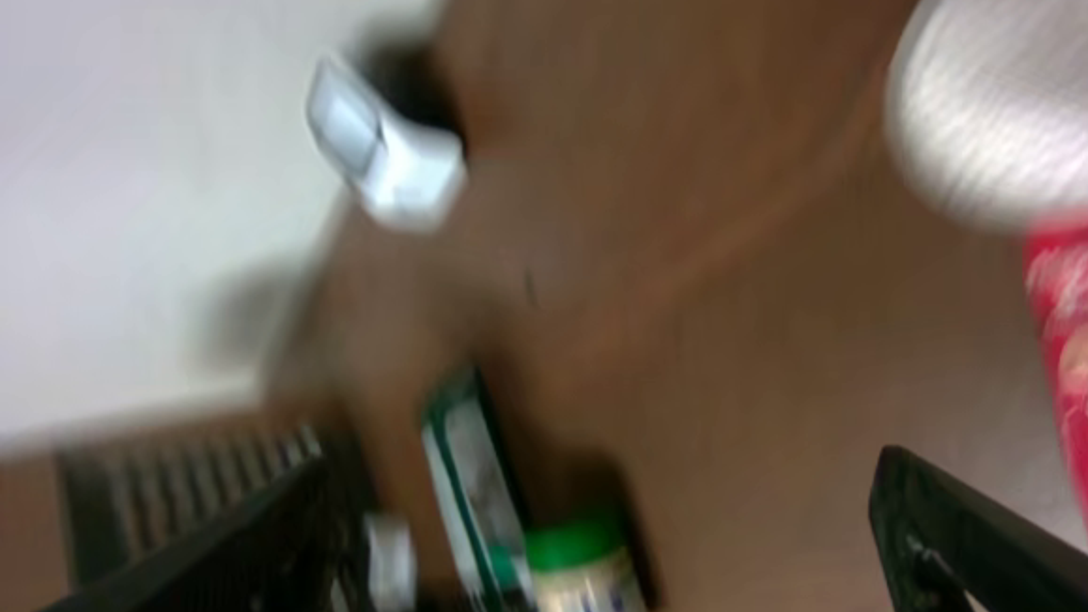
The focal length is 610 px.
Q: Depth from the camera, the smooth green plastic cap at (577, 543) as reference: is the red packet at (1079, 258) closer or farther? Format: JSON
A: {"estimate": "closer"}
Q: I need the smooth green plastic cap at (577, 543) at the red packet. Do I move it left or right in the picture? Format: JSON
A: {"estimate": "right"}
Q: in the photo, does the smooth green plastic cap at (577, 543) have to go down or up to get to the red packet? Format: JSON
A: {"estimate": "up"}
